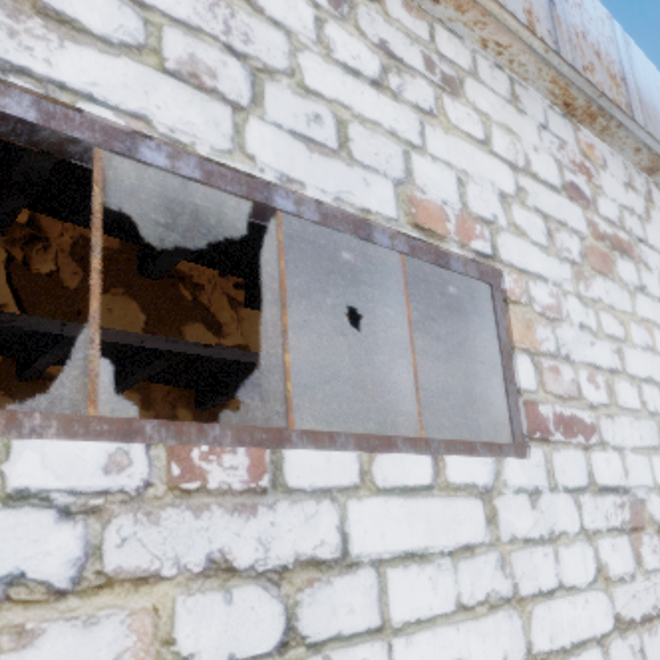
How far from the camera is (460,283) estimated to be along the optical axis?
3390 mm

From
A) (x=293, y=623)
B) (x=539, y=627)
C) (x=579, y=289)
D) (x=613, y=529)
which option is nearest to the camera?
(x=293, y=623)

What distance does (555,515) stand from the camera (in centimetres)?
310

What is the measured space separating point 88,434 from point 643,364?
3804mm

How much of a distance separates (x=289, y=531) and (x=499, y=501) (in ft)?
3.91

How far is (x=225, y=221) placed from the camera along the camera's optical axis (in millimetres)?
6325

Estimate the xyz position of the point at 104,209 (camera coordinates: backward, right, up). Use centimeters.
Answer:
(-688, -221, 117)

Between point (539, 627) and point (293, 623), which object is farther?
point (539, 627)

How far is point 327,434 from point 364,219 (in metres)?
1.03

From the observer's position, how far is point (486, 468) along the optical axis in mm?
2870

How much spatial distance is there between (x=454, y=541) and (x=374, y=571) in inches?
18.5

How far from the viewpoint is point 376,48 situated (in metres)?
3.33

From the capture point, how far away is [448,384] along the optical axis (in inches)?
403

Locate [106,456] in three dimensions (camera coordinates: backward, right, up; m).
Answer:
(-1.86, -0.61, -0.36)

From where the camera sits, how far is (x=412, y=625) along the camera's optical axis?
2.31 meters

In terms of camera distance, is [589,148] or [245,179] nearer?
[245,179]

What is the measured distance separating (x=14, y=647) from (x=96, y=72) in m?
1.73

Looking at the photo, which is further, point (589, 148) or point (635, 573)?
point (589, 148)

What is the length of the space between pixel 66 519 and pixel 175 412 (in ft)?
35.0

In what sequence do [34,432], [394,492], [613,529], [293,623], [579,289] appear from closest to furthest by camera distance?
[34,432], [293,623], [394,492], [613,529], [579,289]

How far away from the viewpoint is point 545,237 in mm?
3916

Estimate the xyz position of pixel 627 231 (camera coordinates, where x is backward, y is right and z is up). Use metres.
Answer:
(-4.82, 2.35, 0.76)

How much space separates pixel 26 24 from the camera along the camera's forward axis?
2.15 metres
